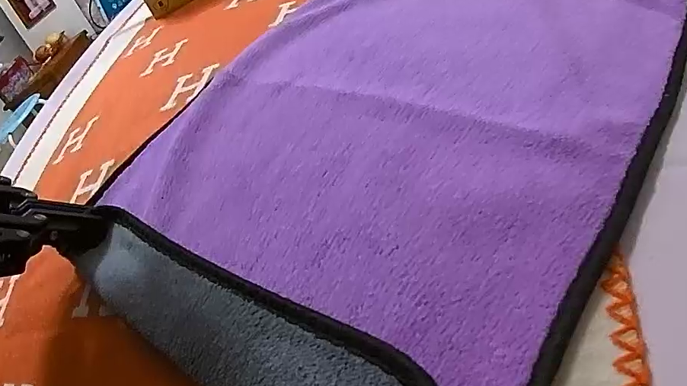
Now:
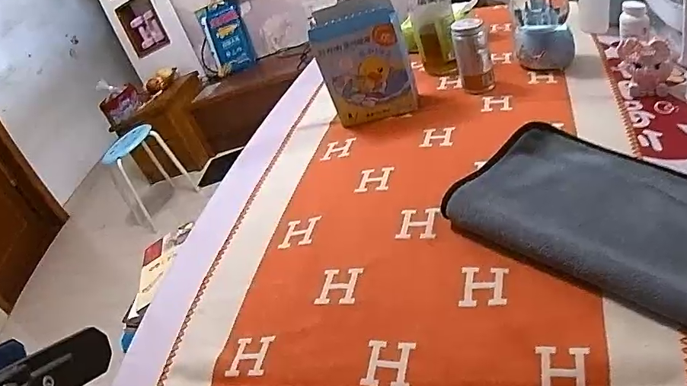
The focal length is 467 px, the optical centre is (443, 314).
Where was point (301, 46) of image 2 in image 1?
out of view
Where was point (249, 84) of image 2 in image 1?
hidden
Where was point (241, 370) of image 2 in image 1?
out of view
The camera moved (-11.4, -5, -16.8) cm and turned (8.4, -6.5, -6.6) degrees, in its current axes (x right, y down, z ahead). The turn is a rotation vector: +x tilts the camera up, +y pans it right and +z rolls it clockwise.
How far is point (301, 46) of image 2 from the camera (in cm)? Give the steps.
Match in image 1: out of view, so can't triangulate
Depth by eye ≈ 218.6 cm
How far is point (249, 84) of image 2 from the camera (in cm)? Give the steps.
Match in image 1: hidden, so can't triangulate
Depth by eye ≈ 203.1 cm
